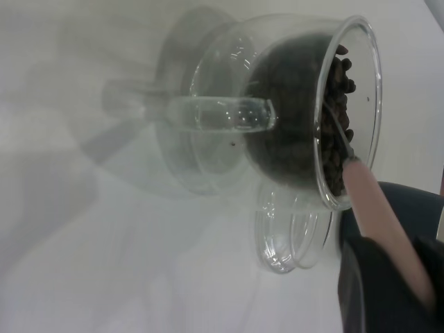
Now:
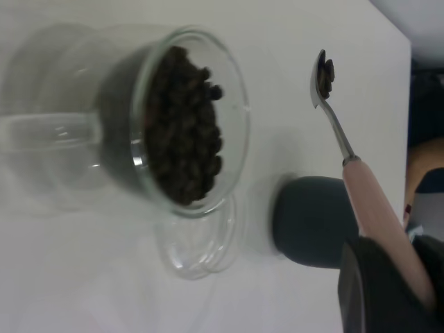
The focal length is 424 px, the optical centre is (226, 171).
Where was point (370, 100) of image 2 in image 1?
[420, 112]
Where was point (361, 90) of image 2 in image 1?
[415, 100]
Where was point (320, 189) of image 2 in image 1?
[391, 195]
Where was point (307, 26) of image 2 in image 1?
[381, 31]
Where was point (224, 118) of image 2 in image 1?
hidden
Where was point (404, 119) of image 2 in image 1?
out of view
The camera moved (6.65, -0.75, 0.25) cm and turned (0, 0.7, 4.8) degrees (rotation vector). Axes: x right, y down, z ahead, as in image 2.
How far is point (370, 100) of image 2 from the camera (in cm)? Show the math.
Match in image 1: (420, 112)
Lens distortion: small
With the camera's turn undone = (420, 112) rotated by (0, -0.7, -4.8) degrees = (408, 97)
Parallax in x = 408 - 370 = 38 px
Pixels from centre = 408 - 226 = 182 px
Depth = (focal length * move right - pixels from centre * move ahead) / parallax = (424 * 6.65 - 182 * 0.25) / 38 = (2819.6 - 45.5) / 38 = 2774.1 / 38 = 73.0 cm
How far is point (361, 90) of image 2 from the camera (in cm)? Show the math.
Match in image 1: (415, 100)
Lens distortion: small
With the camera's turn undone = (415, 100) rotated by (0, -0.7, -4.8) degrees = (402, 85)
Parallax in x = 402 - 361 = 41 px
Pixels from centre = 402 - 226 = 176 px
Depth = (focal length * move right - pixels from centre * move ahead) / parallax = (424 * 6.65 - 176 * 0.25) / 41 = (2819.6 - 44) / 41 = 2775.6 / 41 = 67.7 cm
